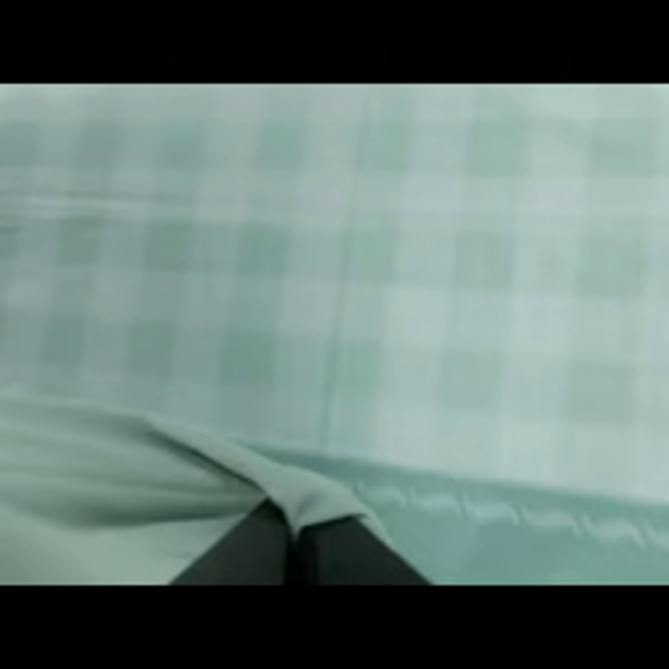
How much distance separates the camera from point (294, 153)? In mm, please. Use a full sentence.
Point (294, 153) lies at roughly 511 mm from the camera.
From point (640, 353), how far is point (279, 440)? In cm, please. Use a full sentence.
The real-world distance between point (640, 353) and point (279, 440) is approximately 24.0 cm.
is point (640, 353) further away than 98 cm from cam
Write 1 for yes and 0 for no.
0
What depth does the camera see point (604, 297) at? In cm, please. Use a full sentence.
Seen from the camera, point (604, 297) lies at a depth of 43.6 cm.
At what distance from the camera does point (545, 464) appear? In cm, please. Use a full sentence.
From the lens, point (545, 464) is about 43.0 cm away.
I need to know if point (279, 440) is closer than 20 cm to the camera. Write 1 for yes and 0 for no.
0
